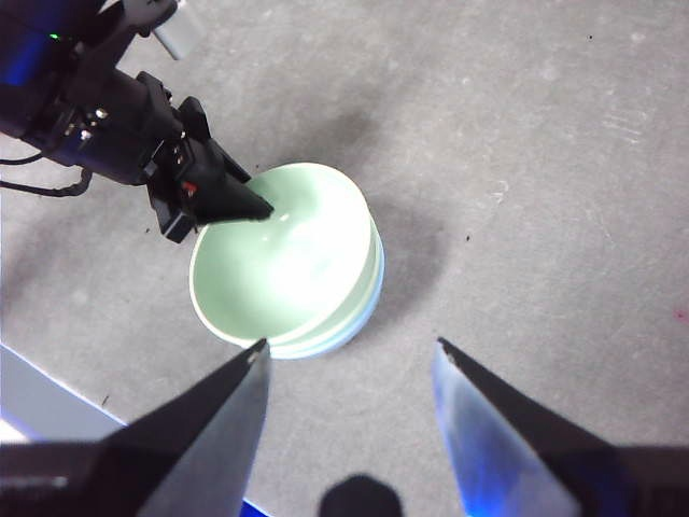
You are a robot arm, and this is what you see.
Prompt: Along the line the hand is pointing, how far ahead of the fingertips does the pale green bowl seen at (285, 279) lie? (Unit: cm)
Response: 22.7

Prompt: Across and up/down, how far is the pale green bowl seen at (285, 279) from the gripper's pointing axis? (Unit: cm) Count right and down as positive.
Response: -5.1, 7.9

